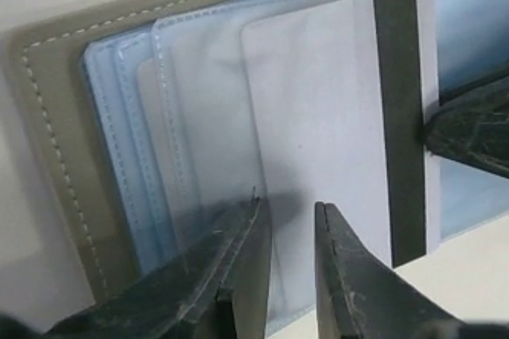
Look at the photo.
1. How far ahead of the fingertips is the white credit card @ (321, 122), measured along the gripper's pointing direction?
0.8 inches
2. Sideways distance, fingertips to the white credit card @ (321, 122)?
0.3 inches to the right
